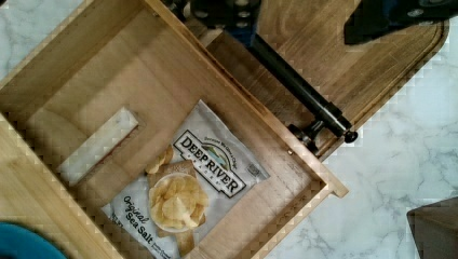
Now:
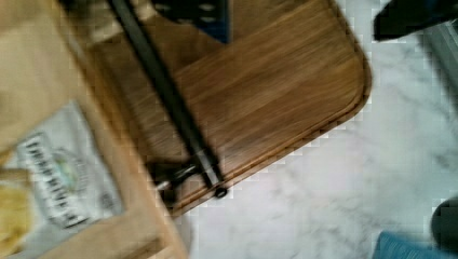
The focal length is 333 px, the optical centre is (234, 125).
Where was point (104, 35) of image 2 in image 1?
[207, 43]
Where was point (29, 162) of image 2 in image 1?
[189, 153]
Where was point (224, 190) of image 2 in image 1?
[353, 133]
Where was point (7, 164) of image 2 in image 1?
[173, 159]
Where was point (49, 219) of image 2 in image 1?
[217, 193]
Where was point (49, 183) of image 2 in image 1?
[208, 166]
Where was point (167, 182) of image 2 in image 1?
[307, 137]
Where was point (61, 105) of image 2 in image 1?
[191, 107]
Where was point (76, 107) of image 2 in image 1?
[206, 104]
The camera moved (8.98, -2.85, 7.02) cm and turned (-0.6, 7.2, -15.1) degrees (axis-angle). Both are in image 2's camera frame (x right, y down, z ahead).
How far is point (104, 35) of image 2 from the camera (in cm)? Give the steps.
Same point in image 1: (207, 43)
Lens distortion: small
Without the rotation = (207, 43) rotated by (0.6, -7.2, 15.1) degrees = (188, 28)
Disparity in x = 188 - 104 = 84 px
Pixels from centre = 188 - 234 = -46 px
Depth = (focal length × move right - pixels from centre × move ahead) / disparity = (333 × 8.98 - (-46) × 7.02) / 84 = (2990.34 - (-322.92)) / 84 = 3313.26 / 84 = 39.4 cm
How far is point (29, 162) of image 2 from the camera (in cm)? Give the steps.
Same point in image 1: (189, 153)
Lens distortion: small
Without the rotation = (189, 153) rotated by (0.6, -7.2, 15.1) degrees = (140, 132)
Disparity in x = 140 - 29 = 111 px
Pixels from centre = 140 - 234 = -94 px
Depth = (focal length × move right - pixels from centre × move ahead) / disparity = (333 × 8.98 - (-94) × 7.02) / 111 = (2990.34 - (-659.88)) / 111 = 3650.22 / 111 = 32.9 cm
